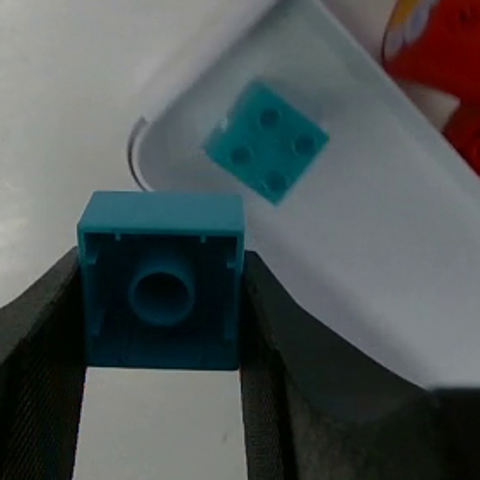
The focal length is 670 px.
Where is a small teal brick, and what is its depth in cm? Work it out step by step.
Location: (267, 142)
Edge pixels: (229, 115), (303, 170)
Size in pixels = sqrt((303 - 229)**2 + (170 - 115)**2) = 92 px
True size ~ 3.3 cm
Depth = focal length * true size / size in pixels = 670 * 3.3 / 92 = 24.0 cm
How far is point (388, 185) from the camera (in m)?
0.255
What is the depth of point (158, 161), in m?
0.236
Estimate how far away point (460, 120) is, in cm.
23.9
